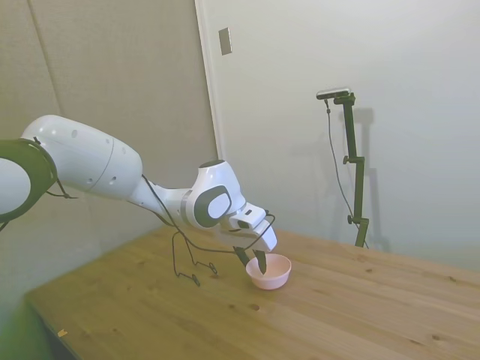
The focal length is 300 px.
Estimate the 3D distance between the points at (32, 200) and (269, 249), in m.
0.514
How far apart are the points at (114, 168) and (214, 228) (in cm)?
40.7
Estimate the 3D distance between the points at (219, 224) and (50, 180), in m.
0.473
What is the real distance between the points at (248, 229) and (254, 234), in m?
0.025
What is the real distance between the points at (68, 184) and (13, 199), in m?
0.120
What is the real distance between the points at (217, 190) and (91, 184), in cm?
27.1
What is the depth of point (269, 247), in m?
0.730
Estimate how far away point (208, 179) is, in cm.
68.6
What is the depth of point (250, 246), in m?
0.779
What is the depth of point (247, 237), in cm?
76.6
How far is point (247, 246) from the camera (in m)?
0.788
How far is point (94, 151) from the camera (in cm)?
46.9
